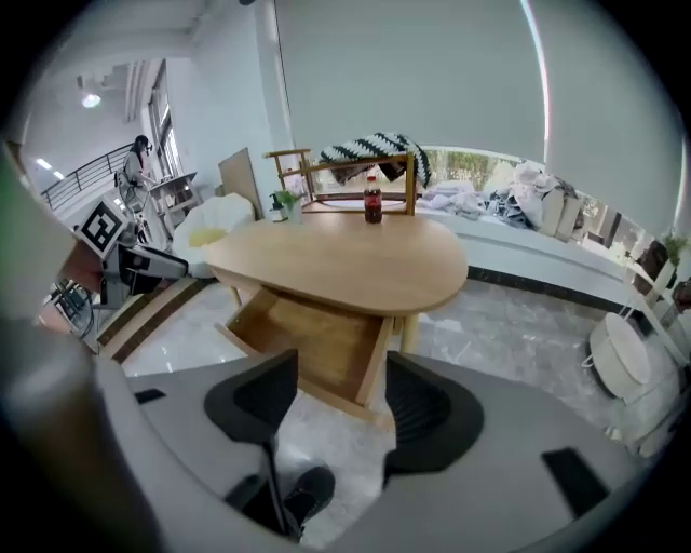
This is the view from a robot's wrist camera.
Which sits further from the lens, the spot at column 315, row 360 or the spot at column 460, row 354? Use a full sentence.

Between the spot at column 315, row 360 and the spot at column 460, row 354, the one that lies farther from the camera is the spot at column 460, row 354.

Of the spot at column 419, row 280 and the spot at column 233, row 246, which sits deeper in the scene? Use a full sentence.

Between the spot at column 419, row 280 and the spot at column 233, row 246, the greater distance from the camera belongs to the spot at column 233, row 246.

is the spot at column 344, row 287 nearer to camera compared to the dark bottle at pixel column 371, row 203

Yep

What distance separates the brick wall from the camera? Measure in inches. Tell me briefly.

I don't see a brick wall.

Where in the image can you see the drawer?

column 314, row 347

